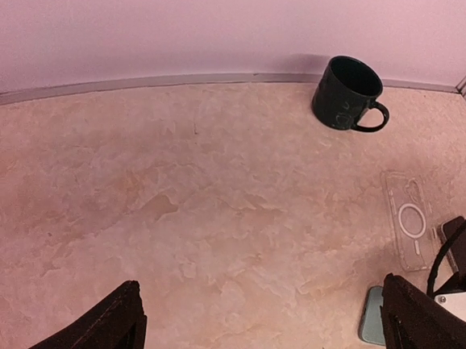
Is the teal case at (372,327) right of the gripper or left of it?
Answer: Right.
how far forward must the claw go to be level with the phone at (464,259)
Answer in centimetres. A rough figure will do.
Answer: 17 centimetres.
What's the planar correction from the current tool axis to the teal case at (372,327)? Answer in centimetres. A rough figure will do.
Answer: Right by 13 centimetres; down by 21 centimetres.
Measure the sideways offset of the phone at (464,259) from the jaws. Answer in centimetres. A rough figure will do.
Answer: Right by 32 centimetres.
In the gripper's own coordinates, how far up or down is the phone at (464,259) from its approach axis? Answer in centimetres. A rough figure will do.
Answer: Down by 21 centimetres.
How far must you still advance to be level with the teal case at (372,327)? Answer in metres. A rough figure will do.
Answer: 0.10 metres.
